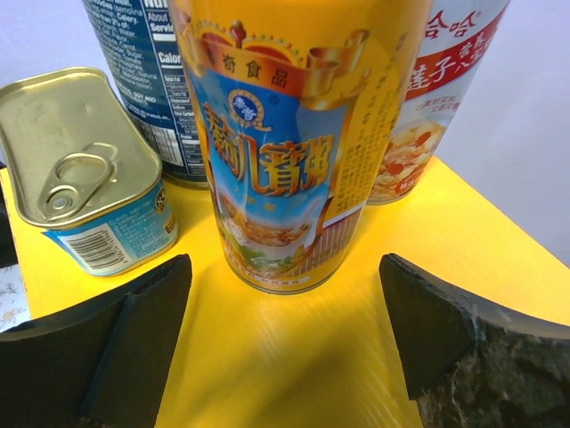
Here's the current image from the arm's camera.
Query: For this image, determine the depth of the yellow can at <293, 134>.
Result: 0.084 m, roughly.
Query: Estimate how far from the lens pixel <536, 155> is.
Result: I'd estimate 0.446 m.
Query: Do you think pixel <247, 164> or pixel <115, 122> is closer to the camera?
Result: Pixel <247, 164> is closer.
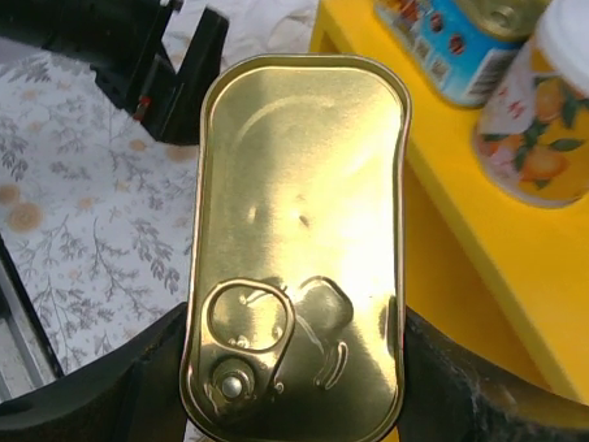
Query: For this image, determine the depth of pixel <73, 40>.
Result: 0.337 m, roughly.
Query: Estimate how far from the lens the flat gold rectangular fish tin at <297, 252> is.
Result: I'd estimate 0.124 m.
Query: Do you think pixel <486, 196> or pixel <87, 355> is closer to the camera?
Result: Pixel <486, 196> is closer.
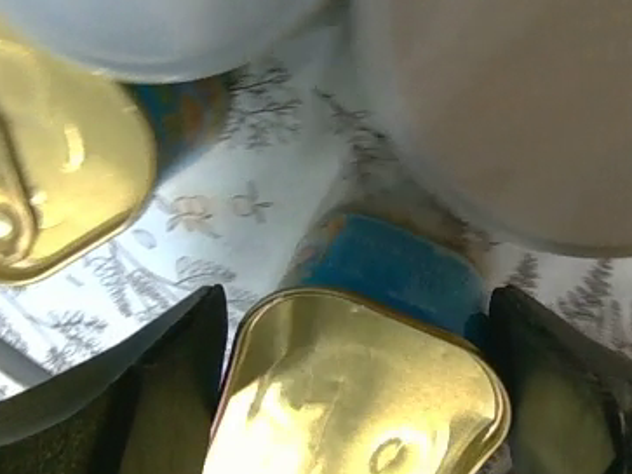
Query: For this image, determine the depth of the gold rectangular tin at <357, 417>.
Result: 0.133 m, roughly.
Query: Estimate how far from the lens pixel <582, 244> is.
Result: I'd estimate 0.091 m.
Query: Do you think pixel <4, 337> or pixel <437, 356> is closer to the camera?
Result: Pixel <437, 356> is closer.
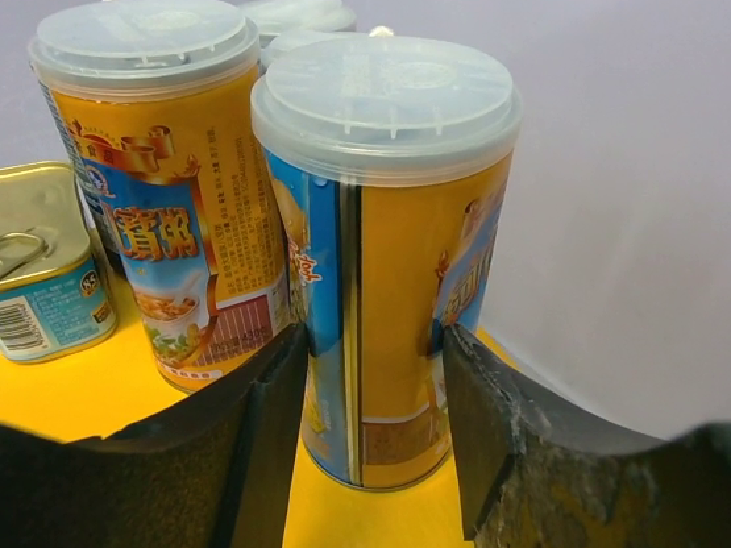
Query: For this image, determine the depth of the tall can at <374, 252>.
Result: 0.119 m, roughly.
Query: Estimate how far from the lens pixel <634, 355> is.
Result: I'd estimate 0.537 m.
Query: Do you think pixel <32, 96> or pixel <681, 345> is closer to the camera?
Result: Pixel <681, 345> is closer.
